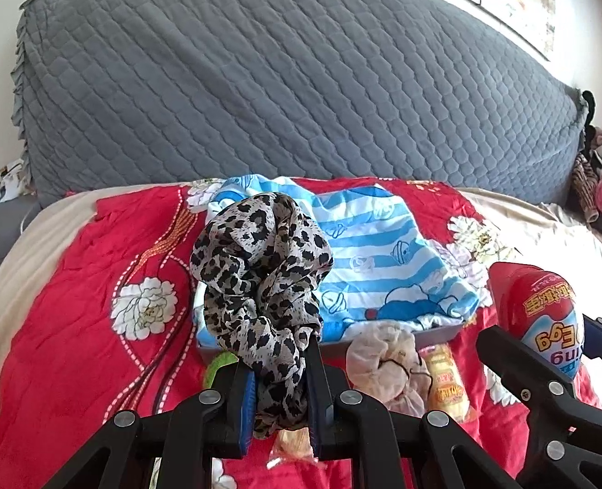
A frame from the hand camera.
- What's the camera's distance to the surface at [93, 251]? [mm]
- 344 mm
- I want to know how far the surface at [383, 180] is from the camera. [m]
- 0.610 m
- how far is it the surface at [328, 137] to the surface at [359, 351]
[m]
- 0.522 m
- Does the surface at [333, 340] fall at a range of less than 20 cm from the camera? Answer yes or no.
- no
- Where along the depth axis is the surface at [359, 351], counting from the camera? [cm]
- 23.8 cm
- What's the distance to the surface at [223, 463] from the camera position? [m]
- 0.188 m
